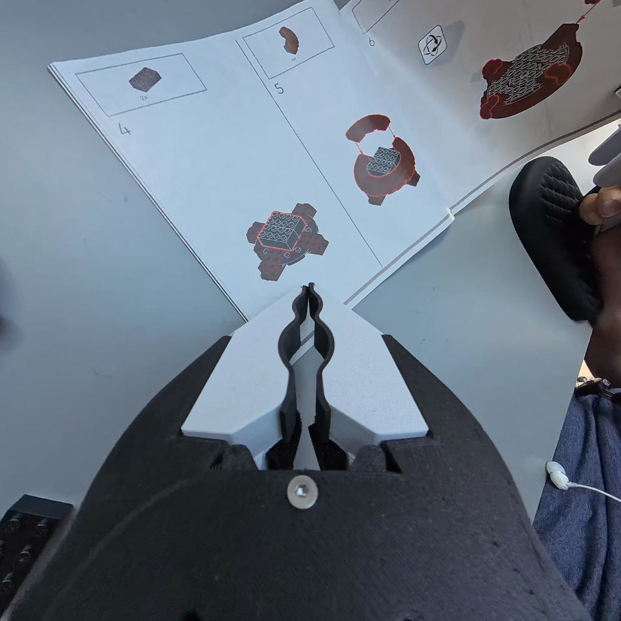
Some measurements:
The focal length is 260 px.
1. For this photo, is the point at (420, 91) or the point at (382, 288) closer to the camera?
the point at (382, 288)
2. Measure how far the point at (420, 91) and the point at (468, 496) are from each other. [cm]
28.4 centimeters
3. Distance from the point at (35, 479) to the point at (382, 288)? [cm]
19.2 centimeters
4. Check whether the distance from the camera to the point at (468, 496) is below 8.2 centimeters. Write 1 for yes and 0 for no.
1
